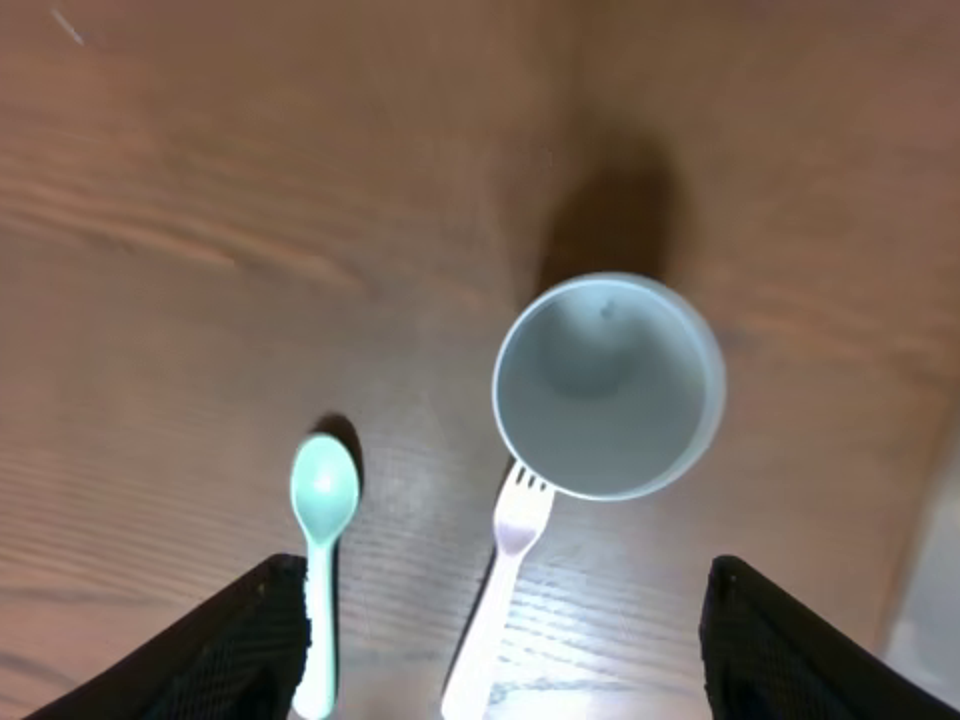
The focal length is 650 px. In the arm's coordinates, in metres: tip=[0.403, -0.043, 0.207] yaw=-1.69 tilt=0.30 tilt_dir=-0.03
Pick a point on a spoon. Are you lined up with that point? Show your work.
Spoon: pixel (323, 477)
Spot straight below the gripper: (501, 403)
Gap right in the picture ≈ -0.087 m
Gap up in the picture ≈ -0.057 m
Picture right, in the arm's axes = (cos(yaw), sin(yaw)) = (cos(-1.69), sin(-1.69)) = (-0.119, -0.993)
Picture up, in the arm's axes = (-sin(yaw), cos(yaw)) = (0.993, -0.119)
Move = gap right · picture right + gap up · picture up = -0.087 · (-0.119, -0.993) + (-0.057) · (0.993, -0.119) = (-0.046, 0.093) m
Target = tip + move = (0.403, -0.043) + (-0.046, 0.093) = (0.357, 0.050) m
Length of the move = √((-0.046)² + 0.093²) = 0.104 m
Lined up (within 0.02 m)? 0.104 ≥ 0.02, so no
